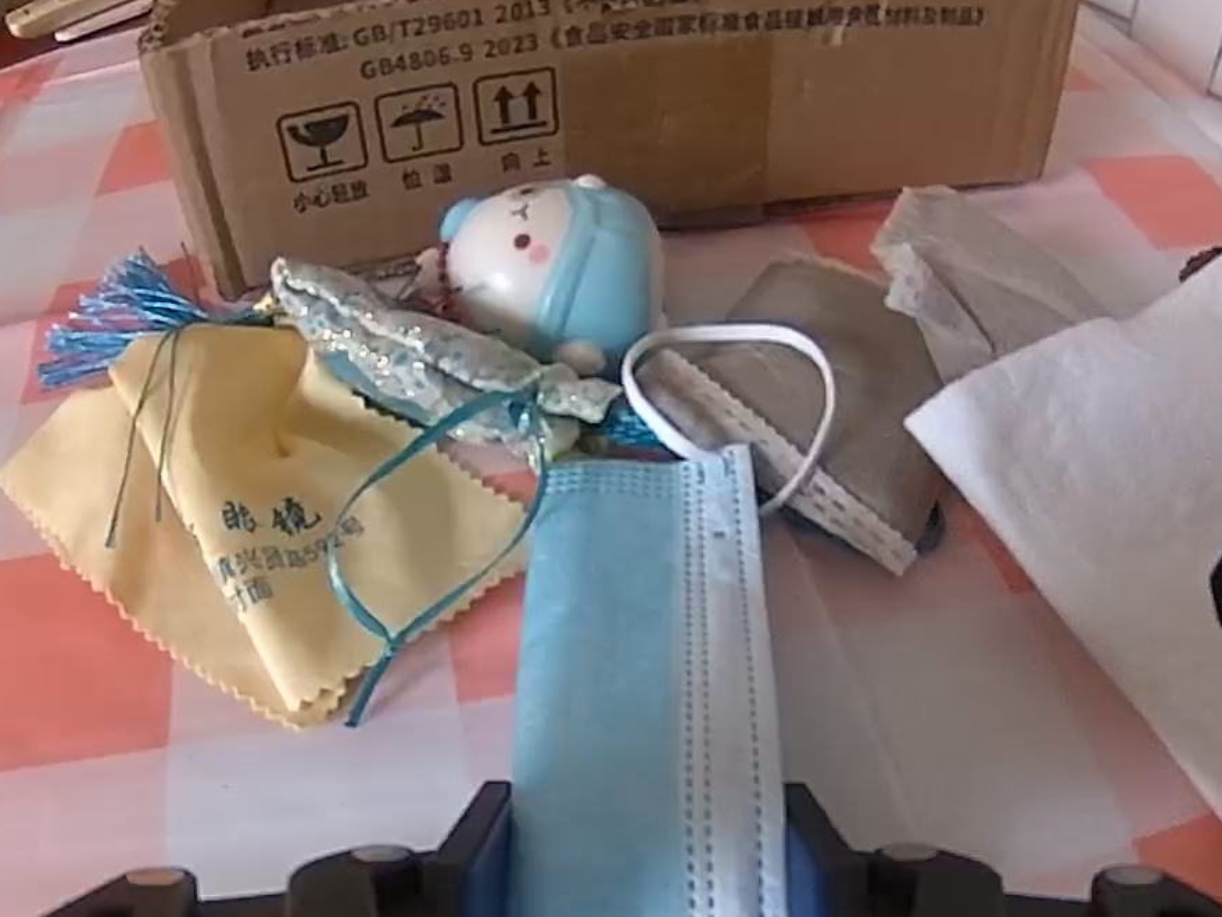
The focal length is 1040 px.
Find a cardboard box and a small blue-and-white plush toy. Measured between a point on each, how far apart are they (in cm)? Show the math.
Cardboard box: at (617, 89), depth ≈ 24.2 cm
Small blue-and-white plush toy: at (554, 254), depth ≈ 20.6 cm
Offset in the image plane ≈ 5.7 cm
Depth offset = 24.2 - 20.6 = 3.6 cm
Distance = √(offset in the image plane² + depth offset²) = √(5.7² + 3.6²) = 6.7 cm
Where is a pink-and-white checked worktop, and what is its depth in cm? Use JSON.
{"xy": [9, 713], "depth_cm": 17.8}
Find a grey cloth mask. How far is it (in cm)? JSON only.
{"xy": [798, 364], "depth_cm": 21.4}
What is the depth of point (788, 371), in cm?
21.3
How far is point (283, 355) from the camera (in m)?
0.218
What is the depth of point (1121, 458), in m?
0.188
